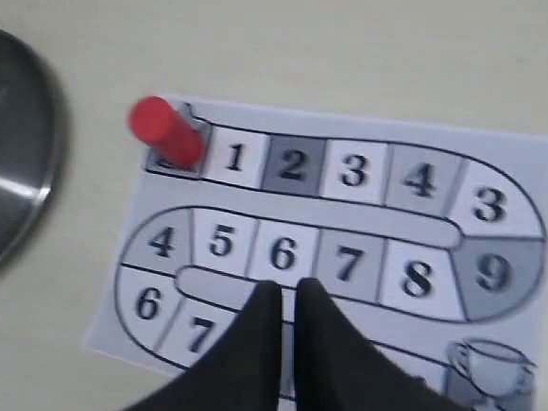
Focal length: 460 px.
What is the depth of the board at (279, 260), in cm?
32.1
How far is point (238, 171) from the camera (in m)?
0.360
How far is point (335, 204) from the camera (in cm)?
33.5
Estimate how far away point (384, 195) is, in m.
0.328
